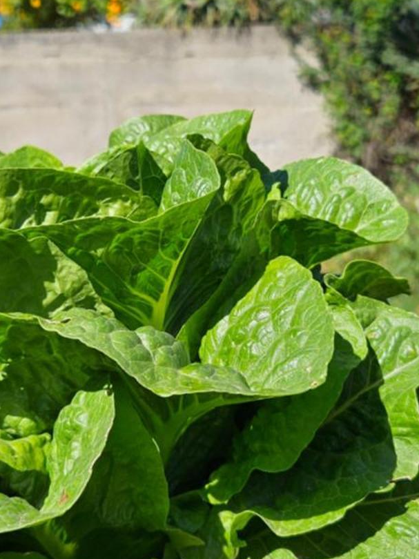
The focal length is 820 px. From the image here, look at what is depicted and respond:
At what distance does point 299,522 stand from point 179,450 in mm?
228

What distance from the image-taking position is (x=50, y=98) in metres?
9.36

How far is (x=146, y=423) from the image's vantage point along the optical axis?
1153mm

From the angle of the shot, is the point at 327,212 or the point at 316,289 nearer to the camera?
the point at 316,289

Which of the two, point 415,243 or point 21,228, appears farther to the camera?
point 415,243

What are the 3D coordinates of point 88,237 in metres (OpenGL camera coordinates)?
(-0.16, 0.06, -1.08)

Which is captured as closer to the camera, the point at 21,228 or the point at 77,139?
the point at 21,228

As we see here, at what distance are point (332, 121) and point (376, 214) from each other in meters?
8.20

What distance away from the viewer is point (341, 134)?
29.7 feet

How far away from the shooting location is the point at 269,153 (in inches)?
371

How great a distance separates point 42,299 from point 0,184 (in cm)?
17

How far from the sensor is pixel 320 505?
1114 mm

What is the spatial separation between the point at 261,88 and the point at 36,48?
2643 mm

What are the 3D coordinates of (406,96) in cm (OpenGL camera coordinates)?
(213, 199, -879)

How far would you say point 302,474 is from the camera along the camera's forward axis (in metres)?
1.18

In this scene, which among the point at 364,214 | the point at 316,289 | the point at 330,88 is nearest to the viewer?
the point at 316,289

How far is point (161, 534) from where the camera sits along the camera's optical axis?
119cm

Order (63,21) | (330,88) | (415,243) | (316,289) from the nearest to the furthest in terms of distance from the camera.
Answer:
(316,289) < (415,243) < (330,88) < (63,21)

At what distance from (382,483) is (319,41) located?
28.0 feet

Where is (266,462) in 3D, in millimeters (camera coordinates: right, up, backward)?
(74, -239, -1104)

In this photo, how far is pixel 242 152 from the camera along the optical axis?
133 cm

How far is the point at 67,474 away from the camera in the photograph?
1.02 m

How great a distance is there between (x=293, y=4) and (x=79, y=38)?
8.12 feet
